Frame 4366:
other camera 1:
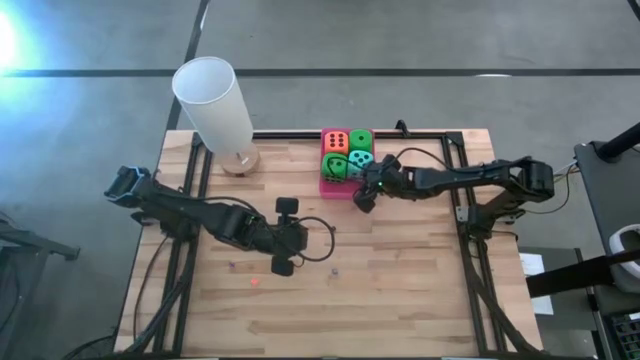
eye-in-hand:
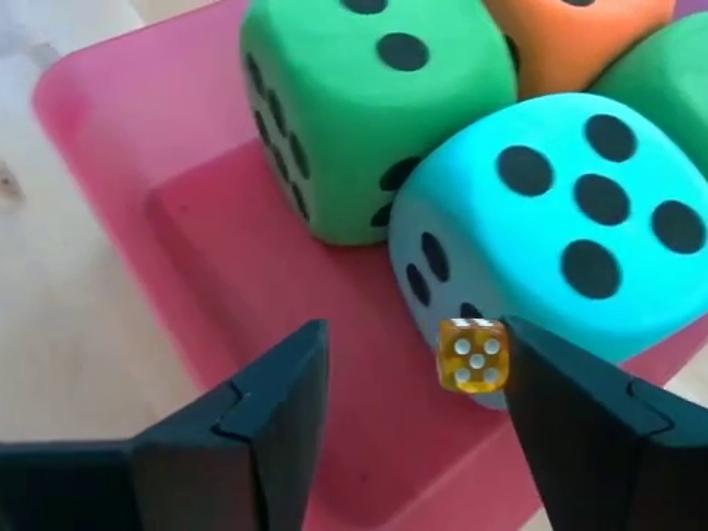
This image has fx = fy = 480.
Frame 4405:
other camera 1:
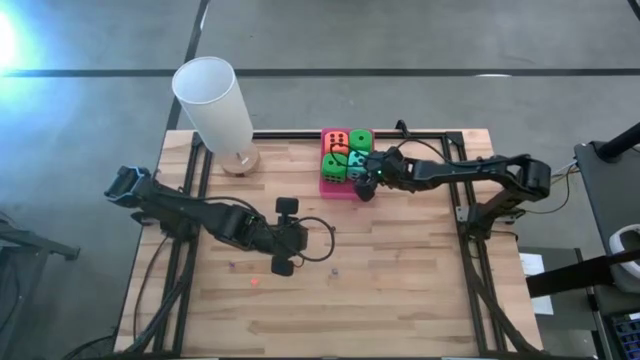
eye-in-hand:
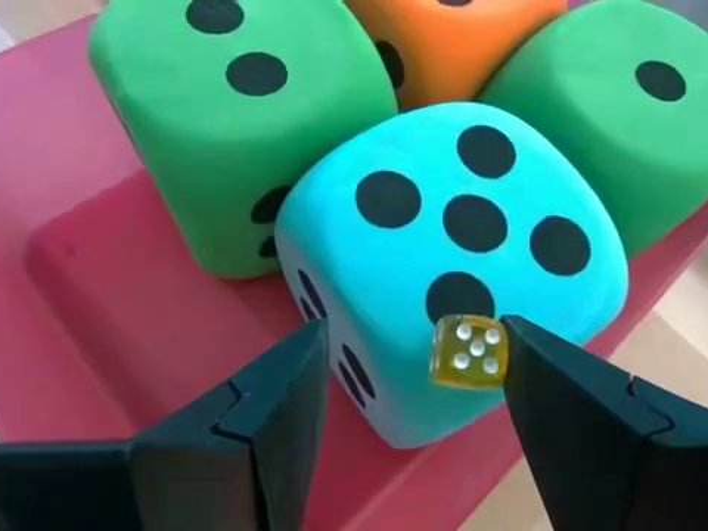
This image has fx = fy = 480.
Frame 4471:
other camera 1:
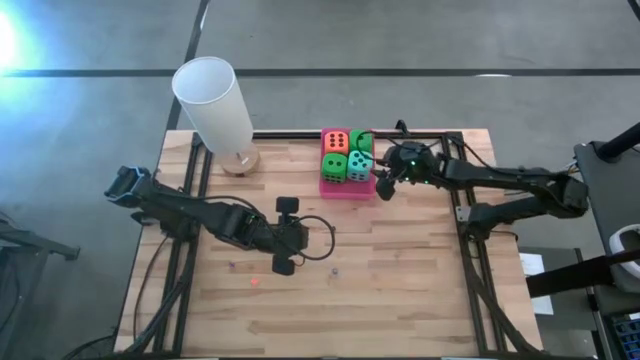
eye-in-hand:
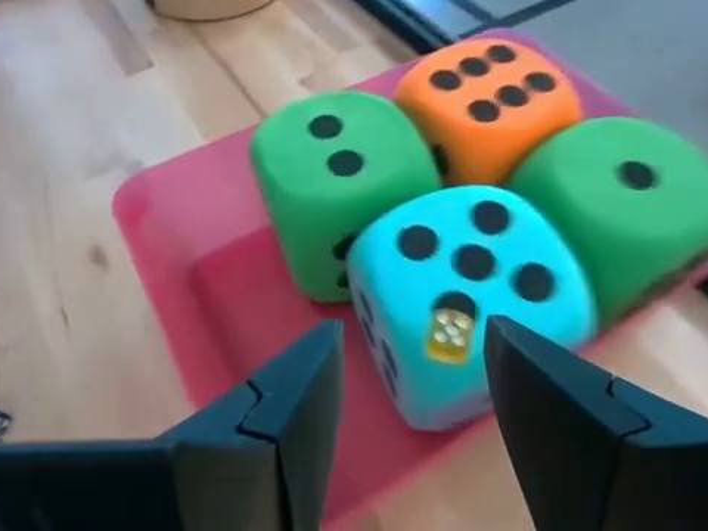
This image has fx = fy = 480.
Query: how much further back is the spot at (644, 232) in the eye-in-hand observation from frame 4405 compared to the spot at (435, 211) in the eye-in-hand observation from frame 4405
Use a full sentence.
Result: The depth gap between the spot at (435, 211) in the eye-in-hand observation from frame 4405 and the farther spot at (644, 232) in the eye-in-hand observation from frame 4405 is 0.9 inches.
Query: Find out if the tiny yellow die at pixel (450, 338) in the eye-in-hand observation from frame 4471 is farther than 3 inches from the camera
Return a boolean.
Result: true
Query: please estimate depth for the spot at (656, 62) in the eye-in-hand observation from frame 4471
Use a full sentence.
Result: The estimated depth of the spot at (656, 62) in the eye-in-hand observation from frame 4471 from the camera is 66.7 inches.
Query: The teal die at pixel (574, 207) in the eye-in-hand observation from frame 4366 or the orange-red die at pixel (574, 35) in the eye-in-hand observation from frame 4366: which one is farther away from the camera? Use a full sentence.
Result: Of the teal die at pixel (574, 207) in the eye-in-hand observation from frame 4366 and the orange-red die at pixel (574, 35) in the eye-in-hand observation from frame 4366, the more remote from the camera is the orange-red die.
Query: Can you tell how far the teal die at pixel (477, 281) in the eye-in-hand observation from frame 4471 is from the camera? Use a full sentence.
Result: From where the picture was taken, the teal die at pixel (477, 281) in the eye-in-hand observation from frame 4471 is about 7.0 inches away.
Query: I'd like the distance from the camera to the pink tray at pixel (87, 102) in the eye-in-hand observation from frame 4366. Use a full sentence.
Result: In camera coordinates, the pink tray at pixel (87, 102) in the eye-in-hand observation from frame 4366 has a depth of 6.4 inches.
